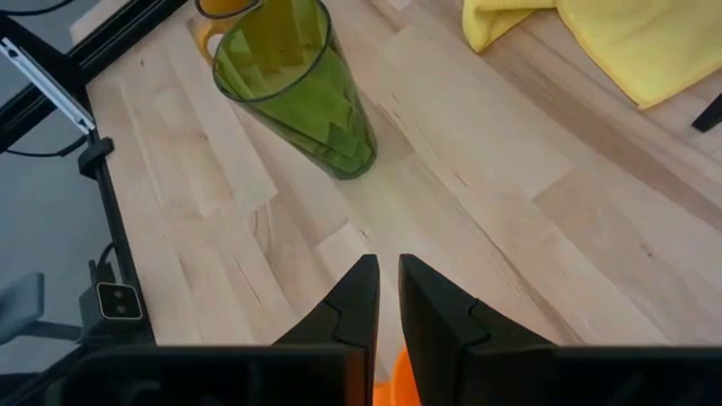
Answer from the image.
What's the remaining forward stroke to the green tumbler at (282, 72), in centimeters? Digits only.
22.5
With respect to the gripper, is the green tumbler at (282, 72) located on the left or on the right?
left
